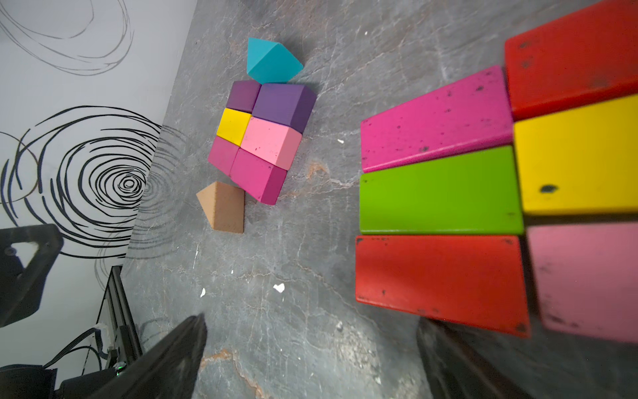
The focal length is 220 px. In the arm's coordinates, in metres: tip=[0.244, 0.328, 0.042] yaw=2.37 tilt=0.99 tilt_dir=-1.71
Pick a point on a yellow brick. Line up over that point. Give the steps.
Yellow brick: at (577, 147)
Going straight down, the gripper lands at: (355, 314)
Offset right in the picture ~ 0.089 m
Offset up in the picture ~ 0.056 m
Picture right, in the arm's axes = (cos(yaw), sin(yaw)) = (cos(2.37), sin(2.37)) = (-0.717, 0.697)
Picture up, in the arm's axes = (-sin(yaw), cos(yaw)) = (-0.697, -0.717)
Move = offset right * picture right + offset up * picture up = 0.089 * (-0.717, 0.697) + 0.056 * (-0.697, -0.717) = (-0.103, 0.022) m
Goal = tip + move = (0.244, 0.328) + (-0.103, 0.022) = (0.141, 0.350) m
Distance to move = sqrt((-0.103)**2 + 0.022**2) = 0.105 m
Lined up to begin with (within 0.02 m)? 0.105 >= 0.02, so no
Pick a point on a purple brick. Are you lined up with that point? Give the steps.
Purple brick: at (284, 104)
Going straight down, the gripper lands at: (355, 314)
Offset right in the picture ~ -0.046 m
Offset up in the picture ~ 0.136 m
Picture right, in the arm's axes = (cos(yaw), sin(yaw)) = (cos(2.37), sin(2.37)) = (-0.717, 0.697)
Picture up, in the arm's axes = (-sin(yaw), cos(yaw)) = (-0.697, -0.717)
Move = offset right * picture right + offset up * picture up = -0.046 * (-0.717, 0.697) + 0.136 * (-0.697, -0.717) = (-0.062, -0.130) m
Goal = tip + move = (0.244, 0.328) + (-0.062, -0.130) = (0.182, 0.198) m
Distance to move = sqrt((-0.062)**2 + (-0.130)**2) = 0.144 m
Lined up (within 0.02 m)? 0.144 >= 0.02, so no
